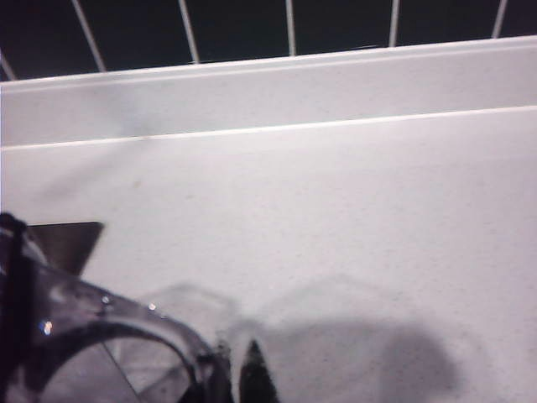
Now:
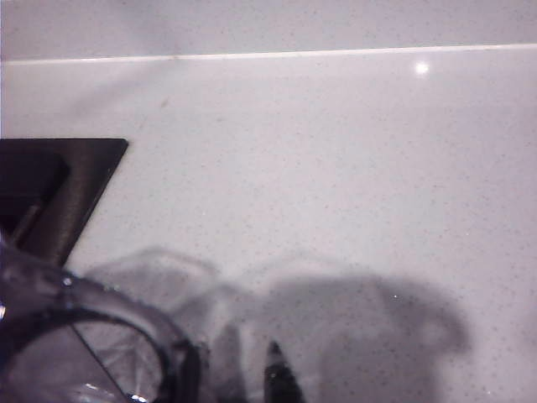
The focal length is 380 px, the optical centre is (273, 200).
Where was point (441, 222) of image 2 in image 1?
[397, 284]
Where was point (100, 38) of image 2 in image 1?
[73, 124]
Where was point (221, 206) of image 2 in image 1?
[194, 284]
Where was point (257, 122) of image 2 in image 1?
[225, 196]
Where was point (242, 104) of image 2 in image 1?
[210, 180]
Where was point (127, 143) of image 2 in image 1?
[102, 226]
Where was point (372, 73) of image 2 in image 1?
[327, 144]
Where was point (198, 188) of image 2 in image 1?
[171, 266]
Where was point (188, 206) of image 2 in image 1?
[162, 285]
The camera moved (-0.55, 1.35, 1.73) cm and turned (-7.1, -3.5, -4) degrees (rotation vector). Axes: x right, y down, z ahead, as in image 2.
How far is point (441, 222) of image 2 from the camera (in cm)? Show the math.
Match in image 1: (397, 284)
Lens distortion: small
With the camera's turn undone = (397, 284) rotated by (7.1, 3.5, 4) degrees = (416, 246)
Disparity in x = 416 - 441 = -25 px
Pixels from centre = 416 - 273 = 143 px
Depth = (focal length · move right - pixels from centre · move ahead) / disparity = (380 · (-0.55) - 143 · 1.73) / (-25) = (-209 - 247.39) / (-25) = -456.39 / (-25) = 18.3 cm
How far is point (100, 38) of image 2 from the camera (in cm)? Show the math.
Match in image 1: (73, 124)
Lens distortion: small
With the camera's turn undone = (73, 124) rotated by (7.1, 3.5, 4) degrees = (103, 63)
Disparity in y = 63 - 38 = 25 px
Pixels from centre = 63 - 200 = -137 px
Depth = (focal length · move down - pixels from centre · move ahead) / disparity = (380 · 1.35 - (-137) · 1.73) / 25 = (513 - (-237.01)) / 25 = 750.01 / 25 = 30.0 cm
